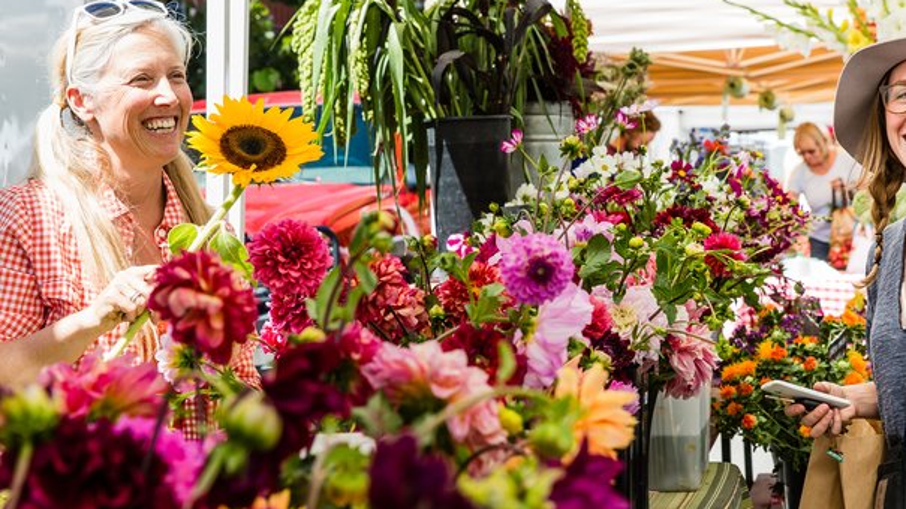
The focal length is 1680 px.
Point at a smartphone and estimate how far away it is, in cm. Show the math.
Location: (803, 394)
Opposite edges: (762, 385), (849, 404)
Size in pixels = sqrt((849 - 762)^2 + (404 - 385)^2) = 89 px
True size: about 14.6 cm
Depth = focal length * true size / size in pixels = 1680 * 14.6 / 89 = 275.6 cm
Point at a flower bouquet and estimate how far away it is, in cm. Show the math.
Location: (785, 360)
Opposite edges: (731, 436), (858, 295)
Size in pixels = sqrt((858 - 731)^2 + (436 - 295)^2) = 190 px
True size: about 40.6 cm
Depth = focal length * true size / size in pixels = 1680 * 40.6 / 190 = 359.0 cm
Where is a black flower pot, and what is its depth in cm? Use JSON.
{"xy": [635, 490], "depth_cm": 246.8}
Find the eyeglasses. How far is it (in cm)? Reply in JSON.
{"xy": [107, 14], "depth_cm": 268.8}
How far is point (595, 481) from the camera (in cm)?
158.4
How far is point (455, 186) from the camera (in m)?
2.954
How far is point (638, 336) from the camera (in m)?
2.388
